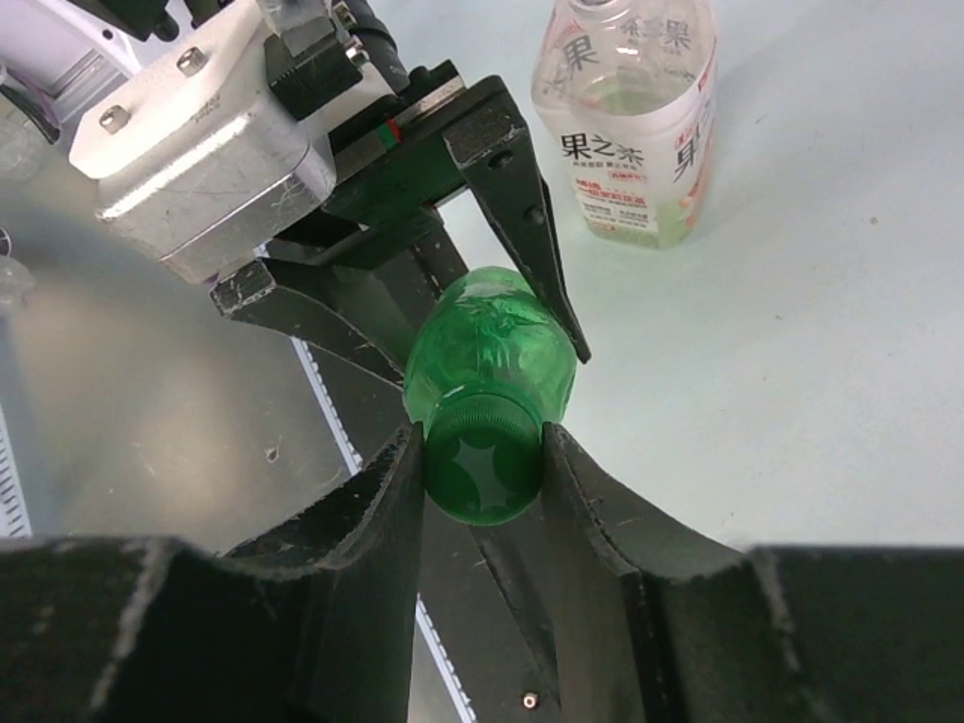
required jaw opening for the green cap: 2.2cm
the green cap camera depth: 13.1cm
distance from camera to the green bottle: 17.5cm
